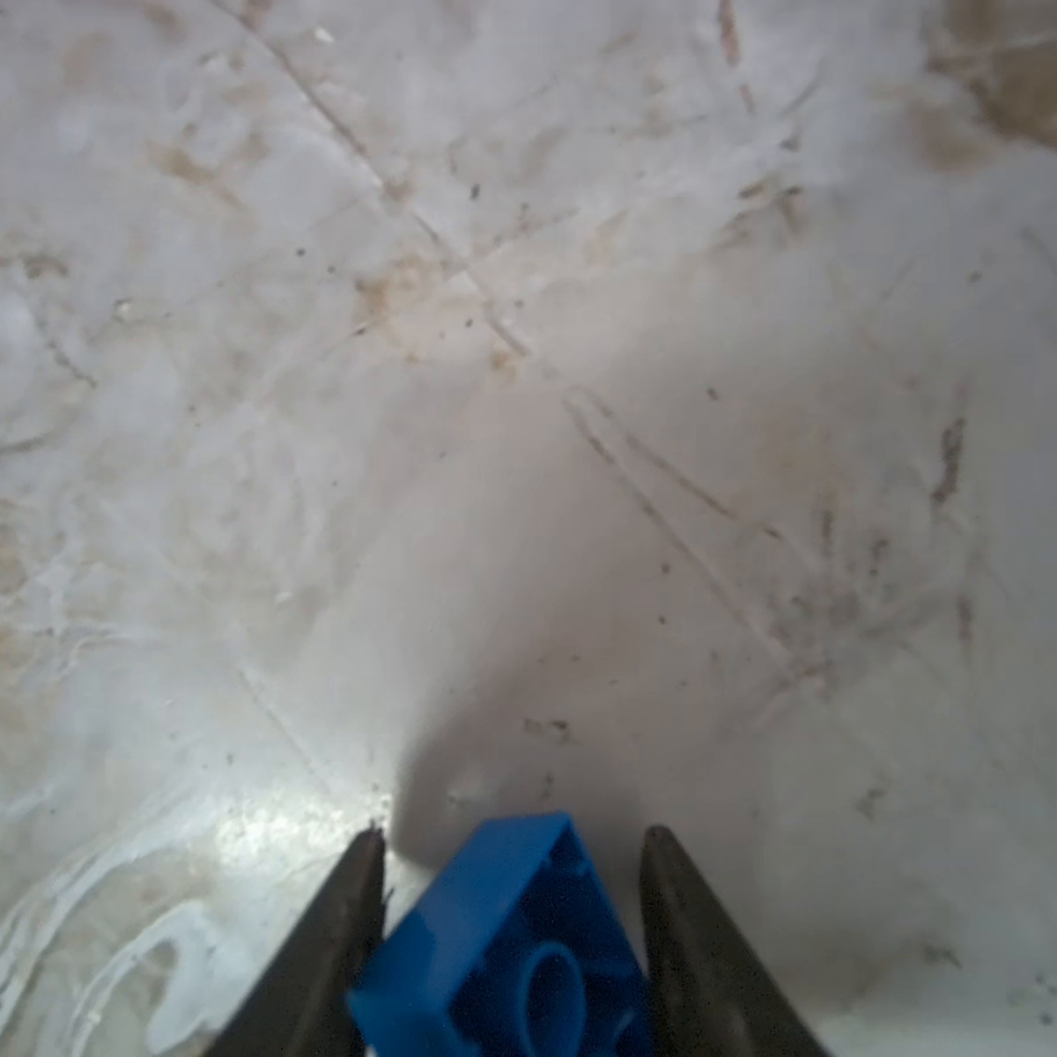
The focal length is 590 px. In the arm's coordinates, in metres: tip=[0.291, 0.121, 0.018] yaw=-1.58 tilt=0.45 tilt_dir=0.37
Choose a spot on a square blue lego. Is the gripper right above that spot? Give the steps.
Square blue lego: at (476, 937)
Going straight down, the gripper lands at: (506, 859)
Gap right in the picture ≈ 0.001 m
Gap up in the picture ≈ 0.005 m (as if seen from straight overhead; perspective puts the point's pixel below the landing spot)
Picture right, in the arm's axes = (cos(yaw), sin(yaw)) = (cos(-1.58), sin(-1.58)) = (-0.009, -1.000)
Picture up, in the arm's axes = (-sin(yaw), cos(yaw)) = (1.000, -0.009)
Move = gap right × picture right + gap up × picture up = 0.001 × (-0.009, -1.000) + 0.005 × (1.000, -0.009) = (0.005, -0.001) m
Goal = tip + move = (0.291, 0.121) + (0.005, -0.001) = (0.296, 0.120) m
Length of the move = √(0.005² + (-0.001)²) = 0.005 m
Lined up (within 0.02 m)? 0.005 < 0.02, so yes
